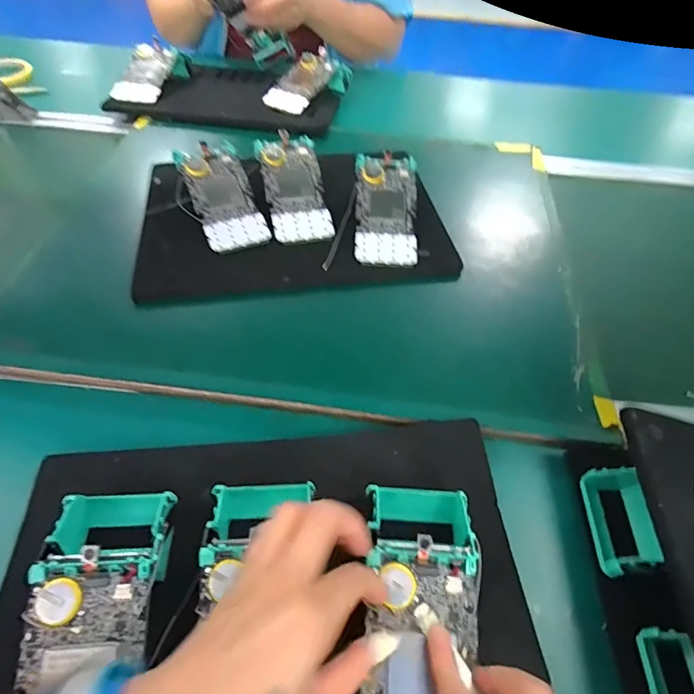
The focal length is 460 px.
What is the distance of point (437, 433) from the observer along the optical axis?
0.369 m

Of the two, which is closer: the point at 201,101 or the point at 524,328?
the point at 524,328

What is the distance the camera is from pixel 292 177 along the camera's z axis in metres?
0.538

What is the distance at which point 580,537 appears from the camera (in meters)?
0.346

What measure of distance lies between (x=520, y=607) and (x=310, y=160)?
1.642 feet

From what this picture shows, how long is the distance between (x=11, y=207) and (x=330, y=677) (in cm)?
88.9

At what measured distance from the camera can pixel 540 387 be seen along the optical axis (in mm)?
427

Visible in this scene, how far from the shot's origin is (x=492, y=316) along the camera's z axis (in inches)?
18.68

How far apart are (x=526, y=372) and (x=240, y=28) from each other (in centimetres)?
76.6

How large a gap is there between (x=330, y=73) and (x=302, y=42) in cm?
13.9

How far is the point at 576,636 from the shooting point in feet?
1.035

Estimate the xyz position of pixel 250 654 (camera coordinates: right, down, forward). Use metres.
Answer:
(-0.042, 0.132, 0.196)

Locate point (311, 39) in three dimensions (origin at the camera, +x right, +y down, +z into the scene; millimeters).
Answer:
(-65, -569, 844)

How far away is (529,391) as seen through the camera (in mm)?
430

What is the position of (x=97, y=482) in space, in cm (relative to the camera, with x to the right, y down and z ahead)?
(-19.5, 10.6, 35.5)

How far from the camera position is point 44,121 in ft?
2.453

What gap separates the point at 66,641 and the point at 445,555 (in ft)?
0.738

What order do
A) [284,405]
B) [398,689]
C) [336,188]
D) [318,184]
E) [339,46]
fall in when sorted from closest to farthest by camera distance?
[398,689], [284,405], [318,184], [336,188], [339,46]

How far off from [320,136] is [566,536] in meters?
0.629

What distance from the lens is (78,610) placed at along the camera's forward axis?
10.42 inches

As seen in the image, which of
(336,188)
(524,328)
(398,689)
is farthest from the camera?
(336,188)

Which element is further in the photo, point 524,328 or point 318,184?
point 318,184

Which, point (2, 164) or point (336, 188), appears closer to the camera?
point (336, 188)
